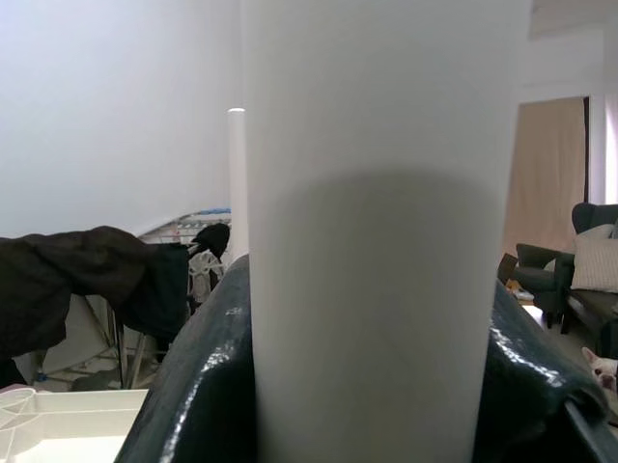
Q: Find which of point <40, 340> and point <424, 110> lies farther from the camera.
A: point <40, 340>
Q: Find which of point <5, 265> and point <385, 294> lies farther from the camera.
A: point <5, 265>
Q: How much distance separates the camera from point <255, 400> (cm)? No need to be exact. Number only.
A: 6
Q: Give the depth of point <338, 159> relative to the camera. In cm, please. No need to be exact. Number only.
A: 5
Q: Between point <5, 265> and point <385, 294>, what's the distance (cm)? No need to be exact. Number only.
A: 103
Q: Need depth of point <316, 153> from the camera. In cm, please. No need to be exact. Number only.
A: 5
